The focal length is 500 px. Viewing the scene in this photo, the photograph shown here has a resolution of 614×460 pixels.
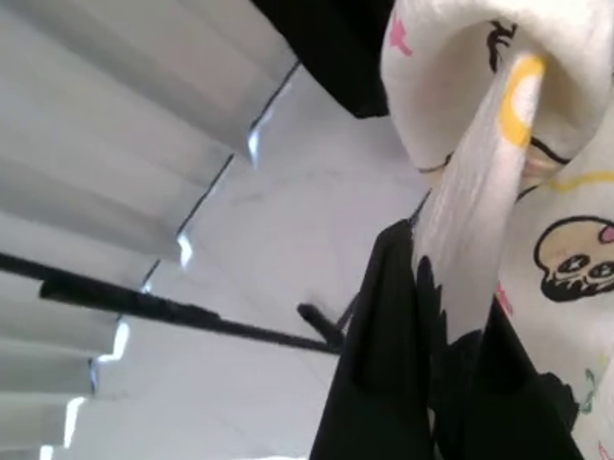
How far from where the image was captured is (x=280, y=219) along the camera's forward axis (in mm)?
1498

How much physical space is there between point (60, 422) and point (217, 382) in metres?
0.644

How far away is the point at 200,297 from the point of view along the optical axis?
157.8 cm

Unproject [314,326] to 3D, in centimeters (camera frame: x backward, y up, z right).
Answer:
(-127.0, -24.9, 2.3)

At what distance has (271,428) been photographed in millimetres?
1270

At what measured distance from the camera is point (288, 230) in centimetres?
146.6

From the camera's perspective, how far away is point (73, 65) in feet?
4.122

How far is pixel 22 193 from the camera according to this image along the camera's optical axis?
1316 mm

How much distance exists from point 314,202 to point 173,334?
23.84 inches

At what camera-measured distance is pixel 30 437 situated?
163.1cm

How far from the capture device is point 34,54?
1199 mm

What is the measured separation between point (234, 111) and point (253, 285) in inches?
21.58

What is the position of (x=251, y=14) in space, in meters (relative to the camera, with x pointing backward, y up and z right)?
(-1.466, 0.610, -0.151)

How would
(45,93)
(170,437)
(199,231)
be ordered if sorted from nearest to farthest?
(45,93)
(170,437)
(199,231)

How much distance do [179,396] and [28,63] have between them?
3.051 feet

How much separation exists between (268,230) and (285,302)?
0.788 ft

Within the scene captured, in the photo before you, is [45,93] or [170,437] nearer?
[45,93]

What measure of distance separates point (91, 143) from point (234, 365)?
0.700m

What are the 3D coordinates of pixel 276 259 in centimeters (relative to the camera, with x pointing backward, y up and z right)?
(-145.8, -8.7, -8.3)

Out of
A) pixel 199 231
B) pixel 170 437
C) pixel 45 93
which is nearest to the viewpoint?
pixel 45 93

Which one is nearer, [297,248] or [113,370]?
[297,248]

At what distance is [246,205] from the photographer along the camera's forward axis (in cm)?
159.3
